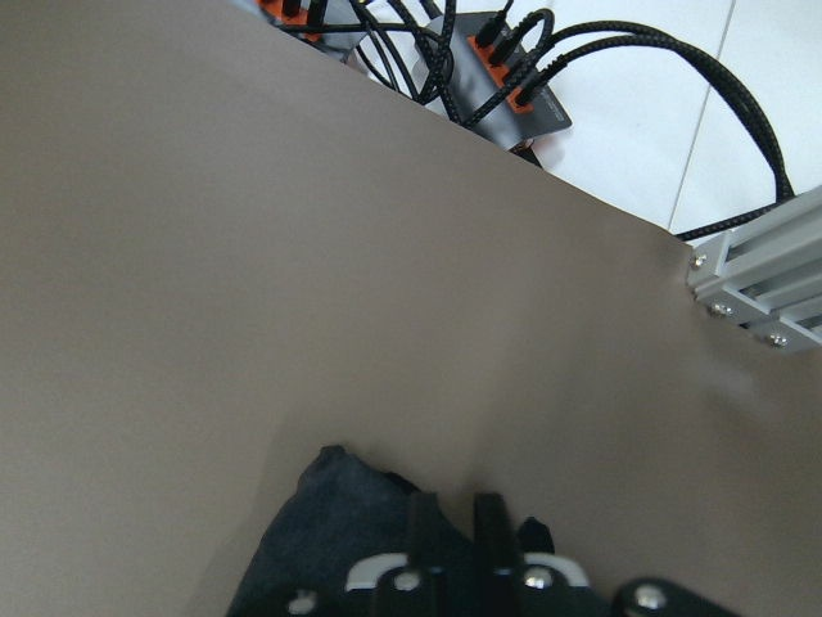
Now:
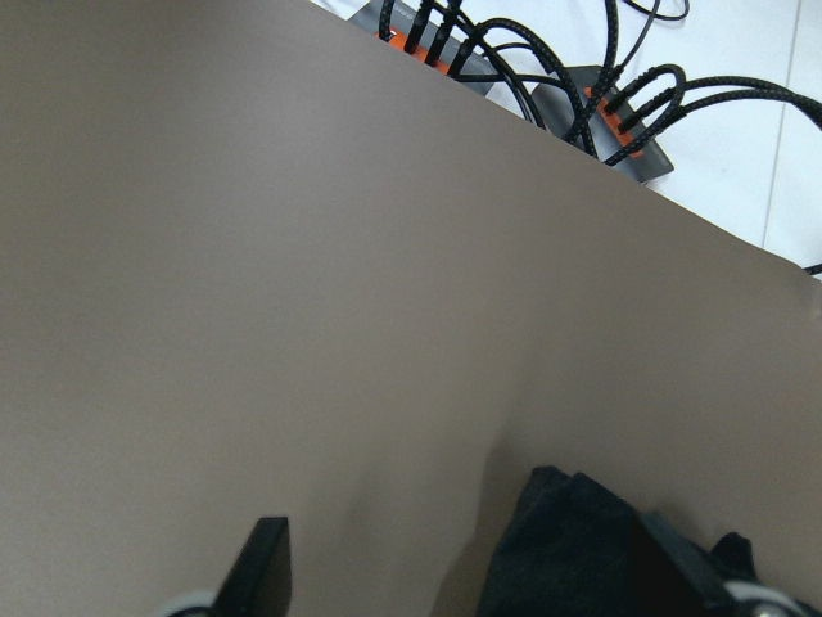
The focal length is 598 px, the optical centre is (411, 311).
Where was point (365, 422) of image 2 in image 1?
[135, 399]
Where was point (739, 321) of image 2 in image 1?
[588, 291]
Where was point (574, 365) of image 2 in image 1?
[386, 338]
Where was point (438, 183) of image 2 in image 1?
[249, 144]
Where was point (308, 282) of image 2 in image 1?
[87, 252]
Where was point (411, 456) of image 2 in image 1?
[184, 434]
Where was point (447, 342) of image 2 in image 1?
[241, 315]
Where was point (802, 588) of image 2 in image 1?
[621, 573]
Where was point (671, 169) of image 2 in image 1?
[568, 124]
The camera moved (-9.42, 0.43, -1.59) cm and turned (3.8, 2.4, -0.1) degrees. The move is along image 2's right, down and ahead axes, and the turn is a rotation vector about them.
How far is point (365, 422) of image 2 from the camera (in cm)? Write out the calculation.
Same point in image 1: (135, 399)
Lens distortion: small
Corrected for the turn = (135, 399) rotated by (-3.8, -2.4, 0.1) degrees = (100, 442)
Disparity in x = 100 - 365 = -265 px
Pixels from centre = 100 - 411 = -311 px
Depth = (focal length · move right - pixels from centre · move ahead) / disparity = (598 · (-9.42) - (-311) · (-1.59)) / (-265) = (-5633.16 - 494.49) / (-265) = -6127.65 / (-265) = 23.1 cm
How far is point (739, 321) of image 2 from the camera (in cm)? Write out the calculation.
Same point in image 1: (588, 291)
Lens distortion: small
Corrected for the turn = (588, 291) rotated by (-3.8, -2.4, 0.1) degrees = (561, 331)
Disparity in x = 561 - 739 = -178 px
Pixels from centre = 561 - 411 = 150 px
Depth = (focal length · move right - pixels from centre · move ahead) / disparity = (598 · (-9.42) - 150 · (-1.59)) / (-178) = (-5633.16 - (-238.5)) / (-178) = -5394.66 / (-178) = 30.3 cm
